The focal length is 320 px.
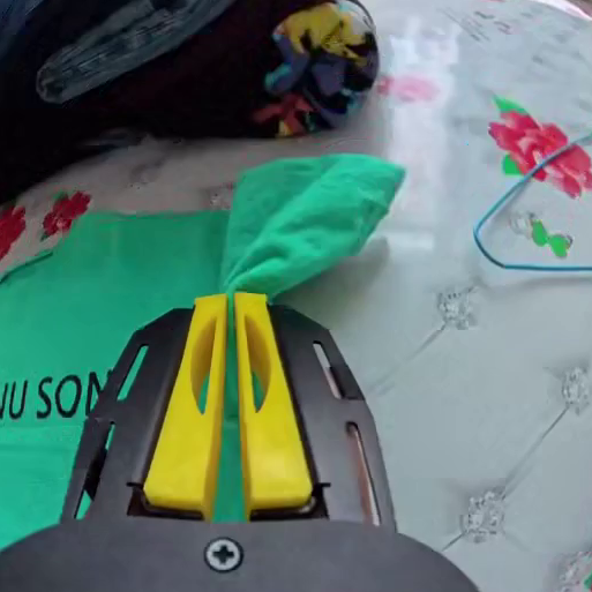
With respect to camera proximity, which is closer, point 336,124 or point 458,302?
point 458,302

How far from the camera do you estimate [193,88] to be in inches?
13.05

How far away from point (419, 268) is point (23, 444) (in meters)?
0.411

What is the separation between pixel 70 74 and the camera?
0.283m

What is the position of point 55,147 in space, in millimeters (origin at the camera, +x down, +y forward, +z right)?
(-250, 390, -370)

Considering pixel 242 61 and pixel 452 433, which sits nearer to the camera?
pixel 452 433

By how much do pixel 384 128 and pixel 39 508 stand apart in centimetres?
55.2

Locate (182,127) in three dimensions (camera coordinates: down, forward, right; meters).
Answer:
(-0.228, 0.381, -0.140)

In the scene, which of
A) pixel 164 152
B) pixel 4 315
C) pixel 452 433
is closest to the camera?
pixel 452 433

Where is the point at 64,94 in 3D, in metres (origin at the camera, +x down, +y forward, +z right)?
(-0.277, 0.304, -0.287)

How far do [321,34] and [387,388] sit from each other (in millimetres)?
335

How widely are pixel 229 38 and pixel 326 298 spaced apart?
29.6 centimetres

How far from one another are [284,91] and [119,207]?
0.250 metres

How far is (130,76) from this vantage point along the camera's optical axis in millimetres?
313

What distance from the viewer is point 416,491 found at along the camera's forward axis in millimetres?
204

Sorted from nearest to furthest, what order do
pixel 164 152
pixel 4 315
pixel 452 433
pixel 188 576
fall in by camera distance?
pixel 188 576
pixel 452 433
pixel 4 315
pixel 164 152

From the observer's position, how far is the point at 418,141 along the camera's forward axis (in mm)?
358

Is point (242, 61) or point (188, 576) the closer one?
point (188, 576)

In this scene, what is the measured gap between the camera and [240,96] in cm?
34.0

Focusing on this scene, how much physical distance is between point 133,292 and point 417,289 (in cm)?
26.3

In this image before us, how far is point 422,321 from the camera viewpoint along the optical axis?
0.261 metres

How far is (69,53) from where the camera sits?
0.856 feet

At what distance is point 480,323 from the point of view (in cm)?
25.6
